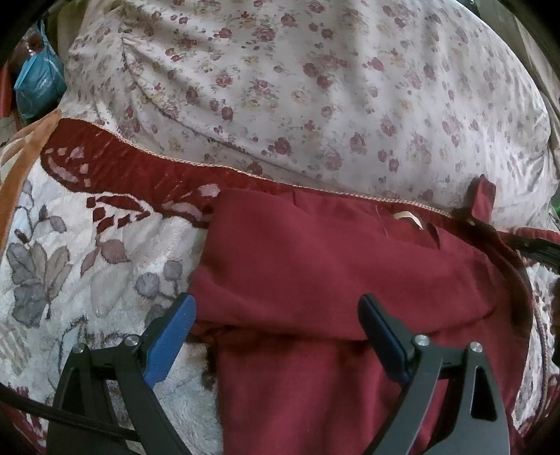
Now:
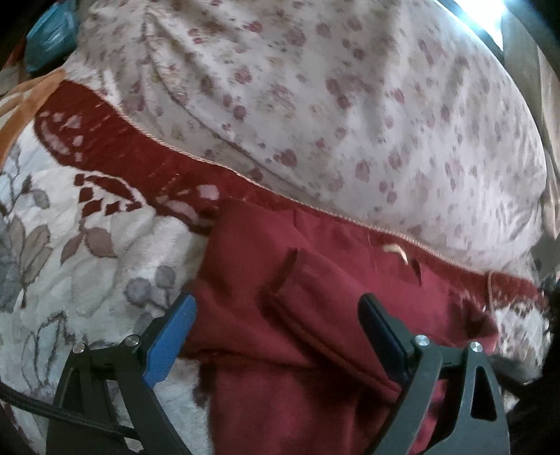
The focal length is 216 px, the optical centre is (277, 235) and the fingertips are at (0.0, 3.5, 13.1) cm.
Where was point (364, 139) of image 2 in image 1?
[352, 113]
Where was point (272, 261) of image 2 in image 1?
[273, 238]
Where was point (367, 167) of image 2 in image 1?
[361, 139]
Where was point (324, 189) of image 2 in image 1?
[324, 170]
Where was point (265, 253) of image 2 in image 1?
[264, 233]
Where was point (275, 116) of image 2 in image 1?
[261, 109]
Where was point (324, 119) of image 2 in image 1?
[308, 101]
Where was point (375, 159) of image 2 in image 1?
[367, 130]
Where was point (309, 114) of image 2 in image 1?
[293, 100]
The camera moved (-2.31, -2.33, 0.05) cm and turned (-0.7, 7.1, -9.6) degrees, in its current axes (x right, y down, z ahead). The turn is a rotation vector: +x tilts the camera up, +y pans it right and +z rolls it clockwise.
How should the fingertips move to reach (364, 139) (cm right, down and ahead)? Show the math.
In image 1: (352, 113)
Lens distortion: too large to triangulate
Depth by eye ≈ 27.6 cm
Right of the camera ≈ 12.9 cm
Down from the camera ≈ -14.0 cm
From the fingertips = (right, down, depth) − fingertips = (12.9, -14.0, 27.6) − (0.0, 3.5, 13.1) = (12.9, -17.5, 14.5) cm
Between the fingers? no
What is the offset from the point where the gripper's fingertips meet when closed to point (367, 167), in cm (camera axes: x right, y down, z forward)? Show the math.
In image 1: (361, 139)
Lens distortion: too large to triangulate
Depth by eye ≈ 29.1 cm
Right of the camera ≈ 13.6 cm
Down from the camera ≈ -10.2 cm
From the fingertips = (right, down, depth) − fingertips = (13.6, -10.2, 29.1) − (0.0, 3.5, 13.1) = (13.6, -13.7, 16.0) cm
Between the fingers? no
